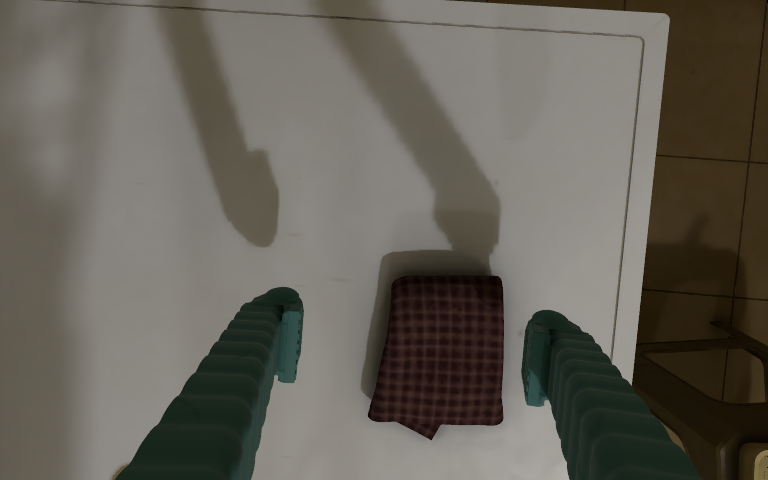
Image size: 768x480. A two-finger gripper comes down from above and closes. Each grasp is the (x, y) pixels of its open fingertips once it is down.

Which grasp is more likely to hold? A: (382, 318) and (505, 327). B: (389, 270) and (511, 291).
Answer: A

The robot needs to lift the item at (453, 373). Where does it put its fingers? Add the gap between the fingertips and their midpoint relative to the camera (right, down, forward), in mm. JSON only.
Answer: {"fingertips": [[383, 320], [505, 334]], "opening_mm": 90, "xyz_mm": [44, 64, 382]}

